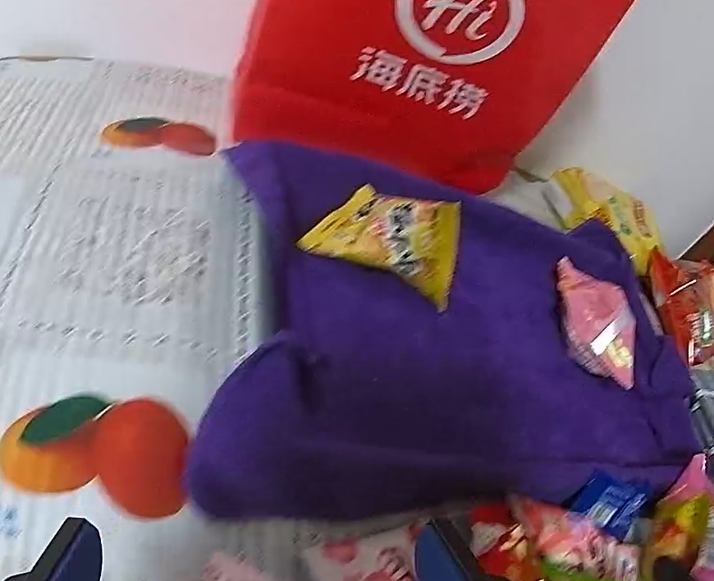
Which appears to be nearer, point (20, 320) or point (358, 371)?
point (20, 320)

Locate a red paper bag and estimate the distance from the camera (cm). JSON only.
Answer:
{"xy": [433, 29], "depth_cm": 29.7}

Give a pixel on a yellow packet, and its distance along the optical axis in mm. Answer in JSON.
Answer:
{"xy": [392, 234], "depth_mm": 279}

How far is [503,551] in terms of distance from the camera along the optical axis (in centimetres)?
19.2

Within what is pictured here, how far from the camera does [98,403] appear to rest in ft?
0.62

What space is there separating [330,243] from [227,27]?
241 mm

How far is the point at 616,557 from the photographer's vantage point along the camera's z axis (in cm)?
22.9

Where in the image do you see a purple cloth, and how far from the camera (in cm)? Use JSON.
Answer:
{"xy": [433, 398], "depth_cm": 26.1}

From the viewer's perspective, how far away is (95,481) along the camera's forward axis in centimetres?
16.7

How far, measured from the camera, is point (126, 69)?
377 millimetres

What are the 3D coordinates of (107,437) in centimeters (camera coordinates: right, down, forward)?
(-10.1, 5.8, 18.0)

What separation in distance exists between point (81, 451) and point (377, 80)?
0.29m

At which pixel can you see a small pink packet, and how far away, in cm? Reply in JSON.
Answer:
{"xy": [597, 325], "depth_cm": 31.8}

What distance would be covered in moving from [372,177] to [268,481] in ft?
0.71

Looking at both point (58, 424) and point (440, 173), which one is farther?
point (440, 173)

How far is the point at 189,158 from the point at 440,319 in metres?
0.19

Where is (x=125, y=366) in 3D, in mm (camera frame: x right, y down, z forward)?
(-101, 32, 204)

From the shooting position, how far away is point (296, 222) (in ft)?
0.97

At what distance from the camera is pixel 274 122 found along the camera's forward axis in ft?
1.15

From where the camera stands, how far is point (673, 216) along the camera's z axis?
0.62 meters

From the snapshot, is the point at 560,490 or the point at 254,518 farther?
the point at 560,490
